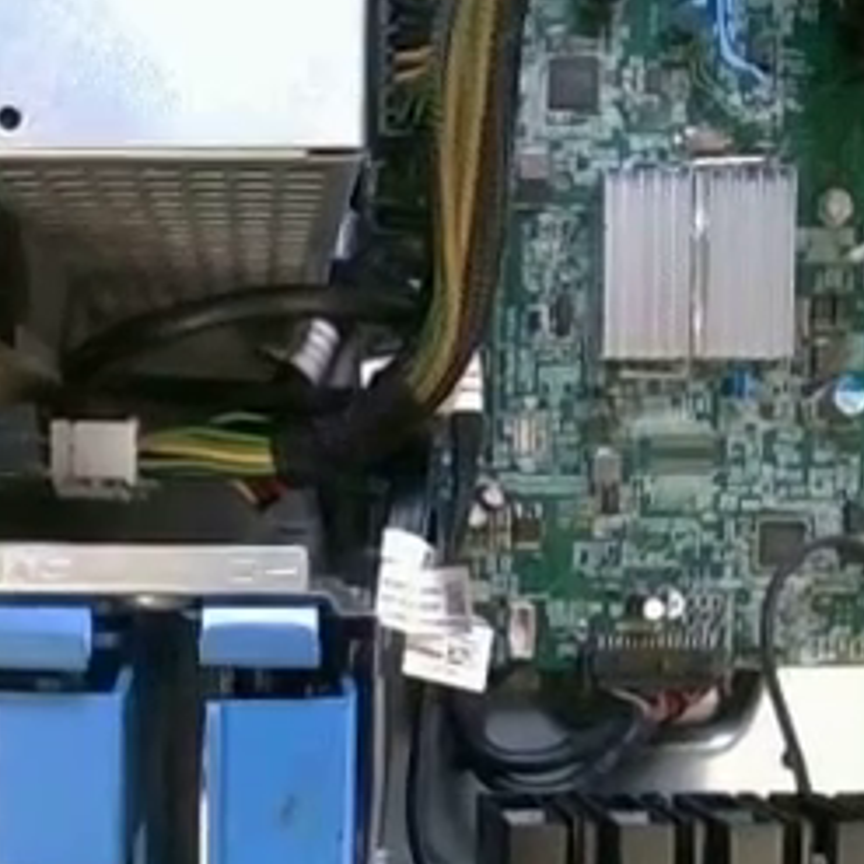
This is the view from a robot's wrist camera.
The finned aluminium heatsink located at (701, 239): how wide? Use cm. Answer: Just about 4.3 cm.
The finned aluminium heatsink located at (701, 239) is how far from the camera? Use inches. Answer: About 12.3 in.
